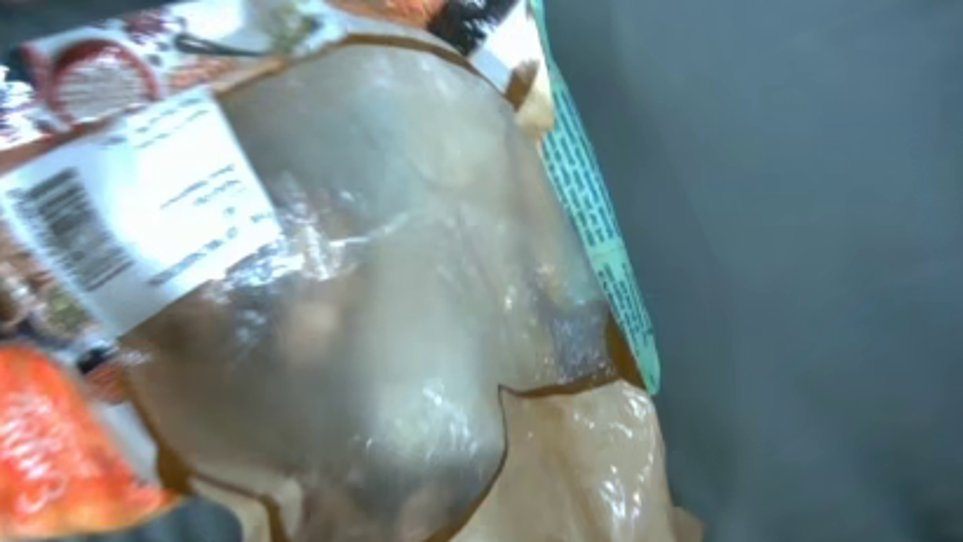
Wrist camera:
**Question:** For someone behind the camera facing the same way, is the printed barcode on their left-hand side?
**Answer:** yes

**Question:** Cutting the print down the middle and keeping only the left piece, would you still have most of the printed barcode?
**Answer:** yes

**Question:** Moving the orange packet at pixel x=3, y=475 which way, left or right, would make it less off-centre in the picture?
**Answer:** right

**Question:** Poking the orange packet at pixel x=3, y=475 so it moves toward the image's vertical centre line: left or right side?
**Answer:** left

